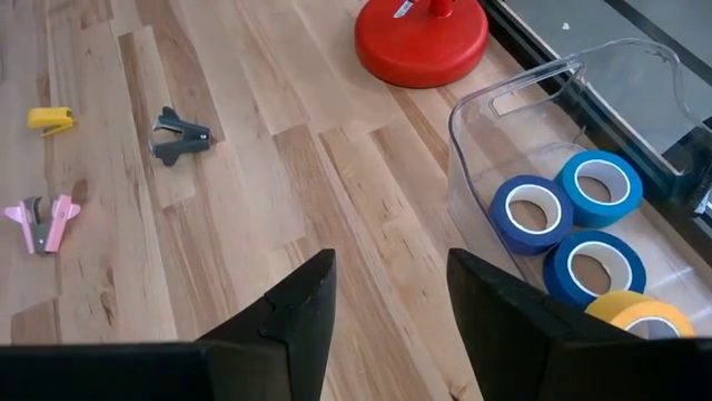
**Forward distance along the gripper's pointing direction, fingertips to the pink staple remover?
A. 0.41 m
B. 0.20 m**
B.

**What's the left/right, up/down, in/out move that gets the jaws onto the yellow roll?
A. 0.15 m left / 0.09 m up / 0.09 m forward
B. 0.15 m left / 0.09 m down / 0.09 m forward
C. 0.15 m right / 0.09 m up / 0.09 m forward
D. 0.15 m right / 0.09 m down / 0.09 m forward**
D.

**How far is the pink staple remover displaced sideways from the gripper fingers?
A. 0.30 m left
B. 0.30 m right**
A.

